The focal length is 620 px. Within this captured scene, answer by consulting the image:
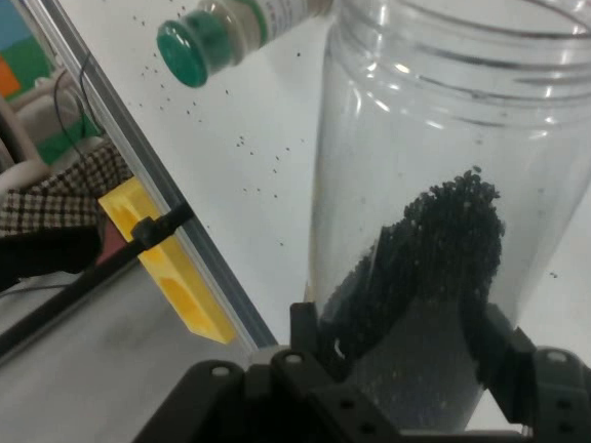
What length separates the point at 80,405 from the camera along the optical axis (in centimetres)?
163.5

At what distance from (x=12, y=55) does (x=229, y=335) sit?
6.193ft

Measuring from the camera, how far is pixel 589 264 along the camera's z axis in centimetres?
35.0

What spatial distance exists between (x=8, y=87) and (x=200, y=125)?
213.7 cm

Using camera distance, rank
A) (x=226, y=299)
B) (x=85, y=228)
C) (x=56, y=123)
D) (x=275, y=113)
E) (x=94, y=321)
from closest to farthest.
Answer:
(x=275, y=113)
(x=226, y=299)
(x=85, y=228)
(x=56, y=123)
(x=94, y=321)

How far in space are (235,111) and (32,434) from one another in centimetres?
143.0

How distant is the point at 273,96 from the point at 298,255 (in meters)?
0.186

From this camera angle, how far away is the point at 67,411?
1646 mm

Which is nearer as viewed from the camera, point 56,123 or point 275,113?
point 275,113

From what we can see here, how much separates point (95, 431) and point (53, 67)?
160.6 centimetres

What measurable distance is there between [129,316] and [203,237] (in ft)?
3.910

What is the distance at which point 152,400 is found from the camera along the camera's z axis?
4.800 feet

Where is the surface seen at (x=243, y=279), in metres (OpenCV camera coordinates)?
(-0.063, 0.070, 0.749)

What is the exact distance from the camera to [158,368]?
1.589 meters

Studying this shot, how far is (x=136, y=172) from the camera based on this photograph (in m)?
0.937

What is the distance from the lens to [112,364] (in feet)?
5.793

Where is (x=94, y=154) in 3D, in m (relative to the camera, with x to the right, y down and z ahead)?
(-0.473, -0.159, 1.467)

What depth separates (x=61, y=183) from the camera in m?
1.397

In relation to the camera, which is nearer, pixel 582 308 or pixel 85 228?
pixel 582 308

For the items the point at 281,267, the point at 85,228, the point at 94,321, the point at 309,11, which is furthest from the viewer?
the point at 94,321

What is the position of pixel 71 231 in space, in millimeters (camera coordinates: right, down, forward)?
(-512, 22, 1423)

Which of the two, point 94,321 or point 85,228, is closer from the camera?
point 85,228

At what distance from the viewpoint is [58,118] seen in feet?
5.641
